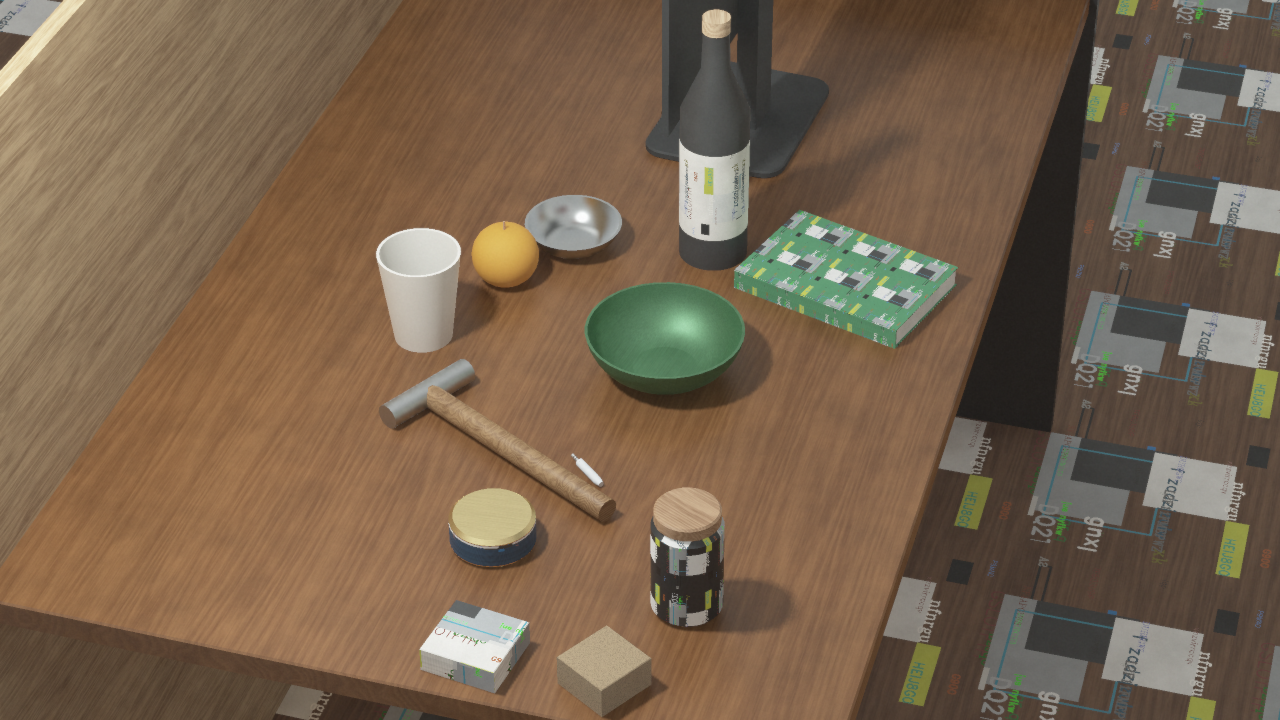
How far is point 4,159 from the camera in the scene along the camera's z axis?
2.599m

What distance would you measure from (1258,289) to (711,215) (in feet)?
4.914

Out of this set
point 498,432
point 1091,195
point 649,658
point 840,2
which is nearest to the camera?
point 649,658

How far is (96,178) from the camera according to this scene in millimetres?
2798

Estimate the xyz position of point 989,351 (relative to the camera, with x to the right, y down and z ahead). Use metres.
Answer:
(0.491, -0.012, 3.976)

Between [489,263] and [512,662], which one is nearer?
[512,662]

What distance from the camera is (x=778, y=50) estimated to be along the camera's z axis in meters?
3.492

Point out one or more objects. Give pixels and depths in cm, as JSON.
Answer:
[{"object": "bowl", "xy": [573, 225], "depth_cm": 318.4}, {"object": "bottle", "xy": [714, 157], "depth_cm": 303.3}]

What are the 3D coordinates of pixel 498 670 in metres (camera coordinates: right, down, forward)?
(-0.130, 0.284, 2.591)

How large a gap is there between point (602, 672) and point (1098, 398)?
1689 millimetres

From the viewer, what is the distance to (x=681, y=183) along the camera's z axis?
3084 millimetres

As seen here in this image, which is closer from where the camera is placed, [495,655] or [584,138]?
[495,655]

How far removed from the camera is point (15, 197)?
8.640ft

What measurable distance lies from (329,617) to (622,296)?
0.528m

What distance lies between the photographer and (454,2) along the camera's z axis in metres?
3.587

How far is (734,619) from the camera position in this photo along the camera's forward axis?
8.781 feet

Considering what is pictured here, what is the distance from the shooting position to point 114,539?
2.771m

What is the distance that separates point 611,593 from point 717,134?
0.568 metres
